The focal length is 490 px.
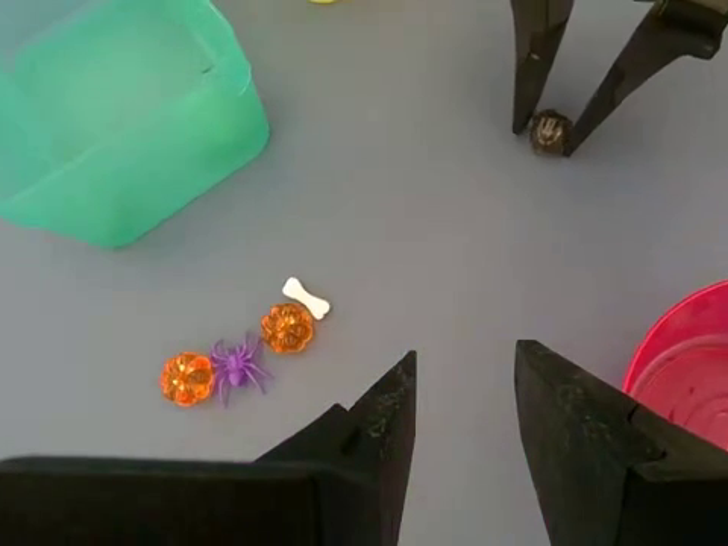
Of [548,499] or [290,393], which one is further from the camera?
[290,393]

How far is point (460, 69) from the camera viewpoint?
10.40 inches

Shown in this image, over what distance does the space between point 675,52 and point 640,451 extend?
0.18 m

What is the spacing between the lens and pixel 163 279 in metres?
0.26

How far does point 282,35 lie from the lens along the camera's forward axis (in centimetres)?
29.4

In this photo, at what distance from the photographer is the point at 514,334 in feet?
0.70

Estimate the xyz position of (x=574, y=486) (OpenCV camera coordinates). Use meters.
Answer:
(0.031, 0.032, 0.070)

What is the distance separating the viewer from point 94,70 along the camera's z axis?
31.0cm

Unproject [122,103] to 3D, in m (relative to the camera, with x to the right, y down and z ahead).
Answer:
(-0.140, -0.098, 0.298)

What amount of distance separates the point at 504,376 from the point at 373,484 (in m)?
0.17

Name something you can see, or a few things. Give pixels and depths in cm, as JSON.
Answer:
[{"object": "green bin", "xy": [85, 123], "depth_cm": 29.8}, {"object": "white bone", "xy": [308, 299], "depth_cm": 23.5}]

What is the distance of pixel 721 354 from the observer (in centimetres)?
19.1

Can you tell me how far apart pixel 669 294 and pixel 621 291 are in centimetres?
2.1

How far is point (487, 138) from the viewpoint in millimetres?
247

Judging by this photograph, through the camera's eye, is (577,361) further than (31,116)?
No

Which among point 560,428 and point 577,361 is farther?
point 577,361

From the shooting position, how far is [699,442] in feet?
0.19

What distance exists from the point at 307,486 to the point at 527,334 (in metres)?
0.19
